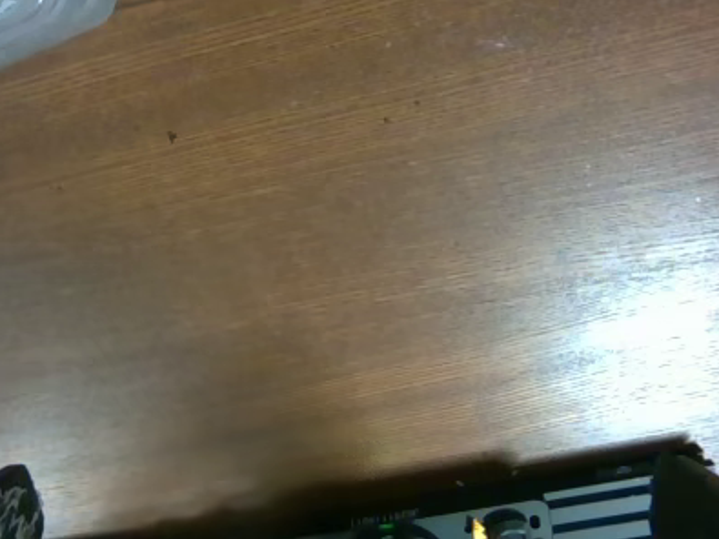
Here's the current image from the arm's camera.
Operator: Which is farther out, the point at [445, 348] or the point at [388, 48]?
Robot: The point at [445, 348]
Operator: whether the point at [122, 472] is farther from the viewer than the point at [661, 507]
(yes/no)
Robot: Yes
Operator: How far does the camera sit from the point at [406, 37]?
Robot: 30.2 cm
